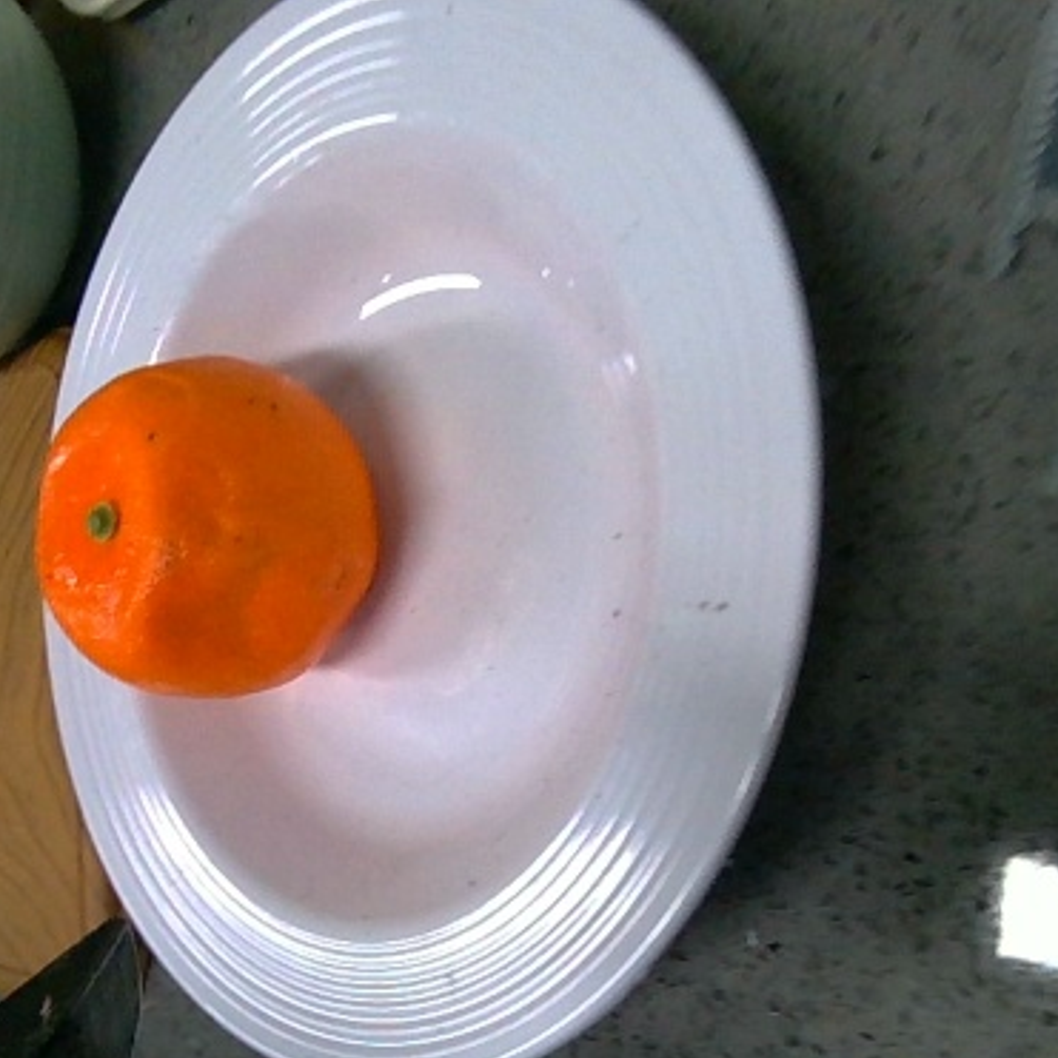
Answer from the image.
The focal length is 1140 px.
**From this vantage point, how far off is the orange?
A: 49 millimeters
B: 105 millimeters
C: 479 millimeters
D: 224 millimeters**
D: 224 millimeters

**What's the grasp width for the orange?
A: 71 millimeters
B: 7 millimeters
C: 15 millimeters
D: 33 millimeters**
A: 71 millimeters

